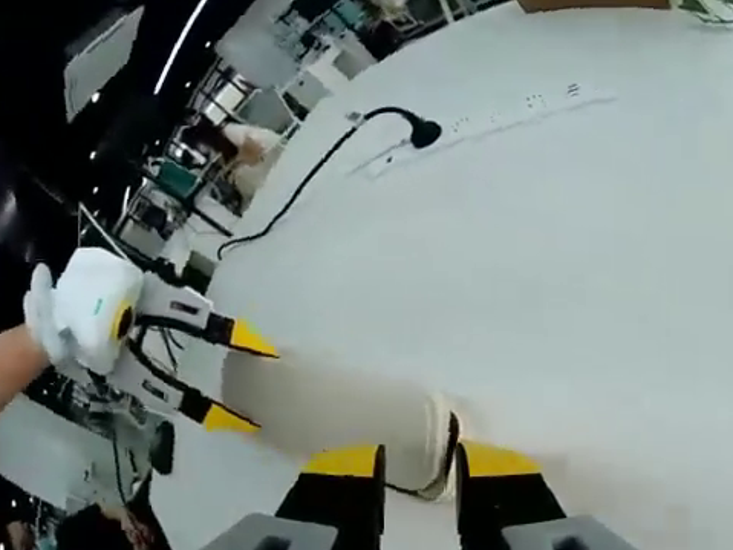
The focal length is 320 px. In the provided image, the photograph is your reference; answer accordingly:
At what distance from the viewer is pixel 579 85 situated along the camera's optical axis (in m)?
0.228

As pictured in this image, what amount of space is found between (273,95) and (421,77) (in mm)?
2619

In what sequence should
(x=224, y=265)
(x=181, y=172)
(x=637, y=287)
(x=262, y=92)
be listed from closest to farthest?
1. (x=637, y=287)
2. (x=224, y=265)
3. (x=181, y=172)
4. (x=262, y=92)

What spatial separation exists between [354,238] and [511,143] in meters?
0.176

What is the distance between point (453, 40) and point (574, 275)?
0.616 meters

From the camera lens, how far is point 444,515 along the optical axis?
0.131 m

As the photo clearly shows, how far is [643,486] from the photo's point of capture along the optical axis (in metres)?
0.077

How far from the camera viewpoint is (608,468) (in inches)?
3.70

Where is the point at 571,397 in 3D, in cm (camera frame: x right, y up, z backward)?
(9.7, -5.8, -12.5)

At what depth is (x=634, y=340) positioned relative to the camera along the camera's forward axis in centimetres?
11.5

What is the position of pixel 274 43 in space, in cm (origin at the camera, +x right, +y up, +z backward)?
(-179.4, 412.0, -455.5)

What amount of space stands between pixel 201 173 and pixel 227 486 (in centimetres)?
179.4

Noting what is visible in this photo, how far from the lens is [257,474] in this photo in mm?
242

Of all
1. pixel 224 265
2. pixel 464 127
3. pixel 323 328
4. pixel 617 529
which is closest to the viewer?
pixel 617 529

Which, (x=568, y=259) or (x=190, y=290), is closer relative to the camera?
(x=568, y=259)

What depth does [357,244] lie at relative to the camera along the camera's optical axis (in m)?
0.317

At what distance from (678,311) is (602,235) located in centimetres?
6.7

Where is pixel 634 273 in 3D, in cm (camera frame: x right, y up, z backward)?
(14.1, 0.4, -13.0)

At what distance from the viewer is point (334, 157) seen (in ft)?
1.671

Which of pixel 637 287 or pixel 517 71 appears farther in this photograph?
pixel 517 71

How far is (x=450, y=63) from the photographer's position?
44.9 cm

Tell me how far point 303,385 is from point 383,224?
0.528ft

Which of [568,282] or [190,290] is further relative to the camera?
[190,290]
